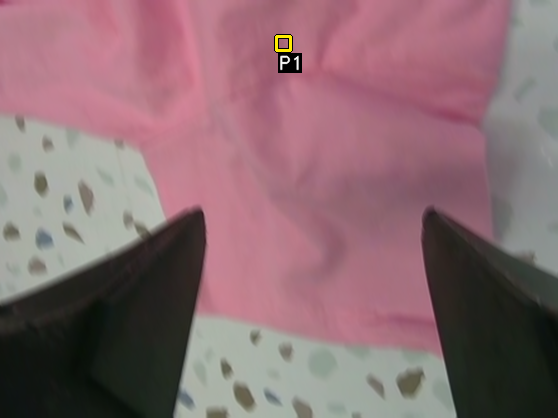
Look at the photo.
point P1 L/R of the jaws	left
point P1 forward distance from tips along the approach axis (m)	0.11
